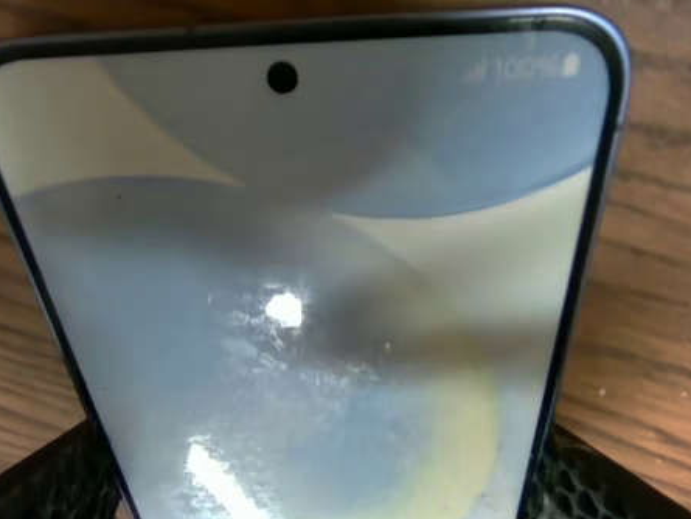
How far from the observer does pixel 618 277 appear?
78 mm

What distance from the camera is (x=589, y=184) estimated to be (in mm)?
62

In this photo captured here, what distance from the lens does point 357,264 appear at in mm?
66

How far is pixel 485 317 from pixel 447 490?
37mm

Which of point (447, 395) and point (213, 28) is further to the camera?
point (447, 395)

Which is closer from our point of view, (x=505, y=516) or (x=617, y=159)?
(x=617, y=159)

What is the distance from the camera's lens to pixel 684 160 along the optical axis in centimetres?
6.9

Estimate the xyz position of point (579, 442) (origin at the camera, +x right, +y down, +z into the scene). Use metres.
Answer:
(0.039, 0.030, 0.084)

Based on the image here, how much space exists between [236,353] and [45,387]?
0.143ft

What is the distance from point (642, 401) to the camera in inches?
3.55

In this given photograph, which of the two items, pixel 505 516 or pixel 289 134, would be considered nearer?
pixel 289 134

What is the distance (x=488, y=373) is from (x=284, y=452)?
0.036 meters

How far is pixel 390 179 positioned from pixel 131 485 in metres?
0.073

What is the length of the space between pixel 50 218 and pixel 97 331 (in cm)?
1.8

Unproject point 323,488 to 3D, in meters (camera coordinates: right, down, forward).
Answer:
(-0.004, 0.040, 0.088)

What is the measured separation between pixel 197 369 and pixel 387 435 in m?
0.032

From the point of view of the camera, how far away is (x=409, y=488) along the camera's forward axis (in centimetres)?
8.8

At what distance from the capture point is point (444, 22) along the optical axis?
5.6 cm

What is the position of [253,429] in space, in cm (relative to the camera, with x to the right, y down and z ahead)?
(-1.5, 2.7, 8.0)

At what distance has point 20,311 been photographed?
0.268 ft

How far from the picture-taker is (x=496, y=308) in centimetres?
7.0
